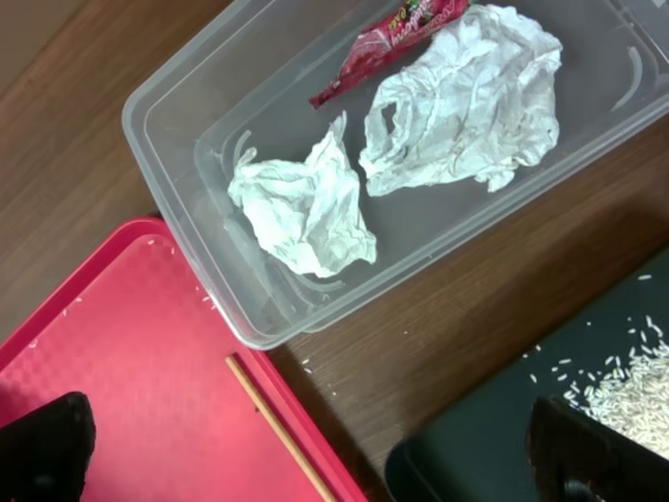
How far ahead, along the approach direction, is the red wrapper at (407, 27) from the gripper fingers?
Around 10.8 inches to go.
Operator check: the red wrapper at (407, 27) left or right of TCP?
Right, as far as I can tell.
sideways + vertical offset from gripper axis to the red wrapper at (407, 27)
The gripper should go 2.6 inches to the right and 3.2 inches up.
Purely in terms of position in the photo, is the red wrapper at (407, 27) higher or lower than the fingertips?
In the photo, the red wrapper at (407, 27) appears higher than the fingertips.
